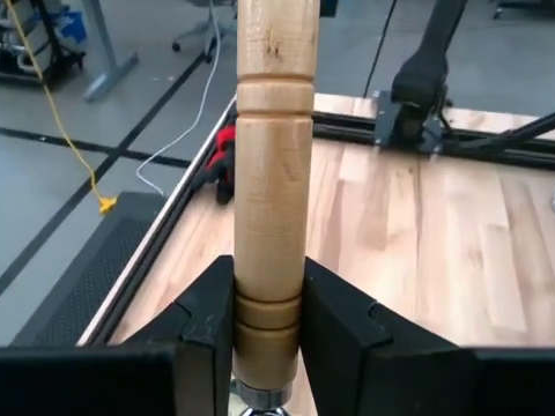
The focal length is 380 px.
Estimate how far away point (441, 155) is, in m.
0.725
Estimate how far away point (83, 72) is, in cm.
300.5
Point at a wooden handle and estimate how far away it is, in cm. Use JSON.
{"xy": [278, 22], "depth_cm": 7.4}
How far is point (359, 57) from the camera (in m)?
2.879
